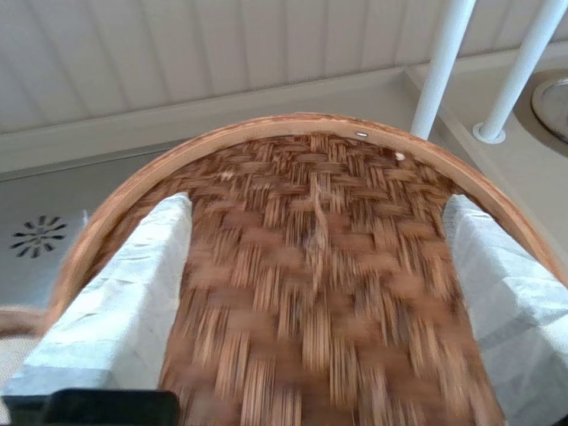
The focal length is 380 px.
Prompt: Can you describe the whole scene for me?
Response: A round, brown woven object with a smooth rim fills most of the view, with two gripper fingers wrapped in whitish material on either side of it. Behind it are a pale surface, a grooved light-coloured wall and two white poles. A dark pattern of slots shows in a grey surface on the left.

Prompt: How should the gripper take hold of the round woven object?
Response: Gently, by its firm rim.

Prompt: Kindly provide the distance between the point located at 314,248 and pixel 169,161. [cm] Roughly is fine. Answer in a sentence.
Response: In the real scene, the point located at 314,248 and pixel 169,161 are separated by 12 centimeters, point to point.

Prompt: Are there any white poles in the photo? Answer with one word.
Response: Yes

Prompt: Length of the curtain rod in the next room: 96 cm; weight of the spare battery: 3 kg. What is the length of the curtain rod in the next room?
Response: The curtain rod in the next room is 96 cm long.

